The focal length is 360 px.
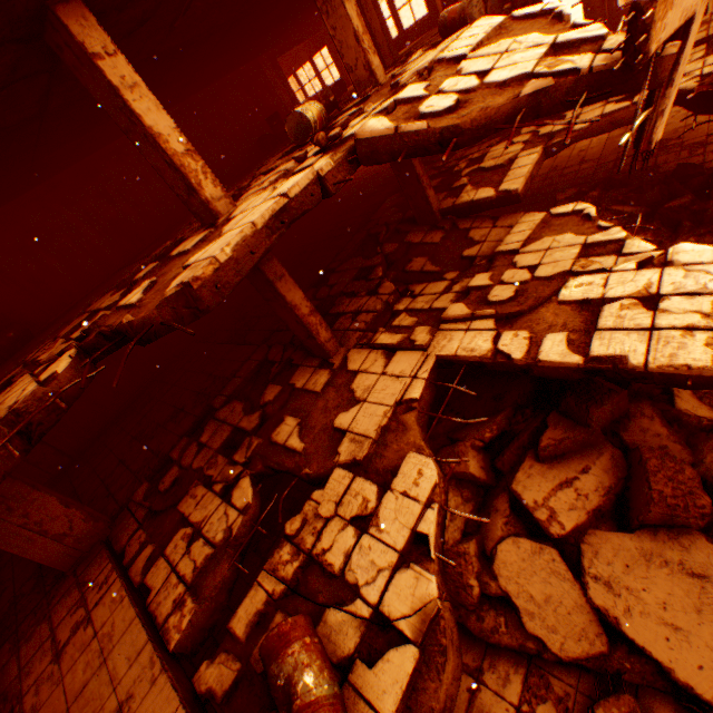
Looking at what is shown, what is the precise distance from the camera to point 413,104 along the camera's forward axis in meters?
4.56

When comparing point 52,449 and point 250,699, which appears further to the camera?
point 52,449

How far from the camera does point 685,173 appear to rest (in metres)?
9.34

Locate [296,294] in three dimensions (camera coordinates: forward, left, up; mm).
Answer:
(6344, 1061, 1100)

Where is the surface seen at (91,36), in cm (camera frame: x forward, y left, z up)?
(414, 308, 372)

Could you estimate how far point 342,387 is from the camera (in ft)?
20.7

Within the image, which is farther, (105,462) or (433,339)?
(105,462)

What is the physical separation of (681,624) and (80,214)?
15002 millimetres

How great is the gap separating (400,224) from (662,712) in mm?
10185

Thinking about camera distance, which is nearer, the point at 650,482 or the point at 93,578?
the point at 650,482

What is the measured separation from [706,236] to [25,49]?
12166 millimetres

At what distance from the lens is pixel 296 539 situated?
455 centimetres

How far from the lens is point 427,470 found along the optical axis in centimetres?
425

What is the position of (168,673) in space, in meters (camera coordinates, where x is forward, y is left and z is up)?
(4.09, 2.16, -3.64)

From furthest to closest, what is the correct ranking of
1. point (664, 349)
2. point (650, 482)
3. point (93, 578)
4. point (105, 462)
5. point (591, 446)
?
point (105, 462)
point (93, 578)
point (591, 446)
point (650, 482)
point (664, 349)

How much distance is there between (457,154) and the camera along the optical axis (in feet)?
38.7

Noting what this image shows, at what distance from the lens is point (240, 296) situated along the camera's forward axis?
13141 millimetres

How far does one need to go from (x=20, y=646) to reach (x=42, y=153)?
30.3 ft

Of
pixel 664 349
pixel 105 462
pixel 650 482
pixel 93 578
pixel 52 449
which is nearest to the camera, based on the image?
pixel 664 349

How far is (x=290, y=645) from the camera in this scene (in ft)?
10.4

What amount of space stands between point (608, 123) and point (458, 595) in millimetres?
10343

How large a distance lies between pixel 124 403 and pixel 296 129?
31.6 ft

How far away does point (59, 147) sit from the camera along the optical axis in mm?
7918
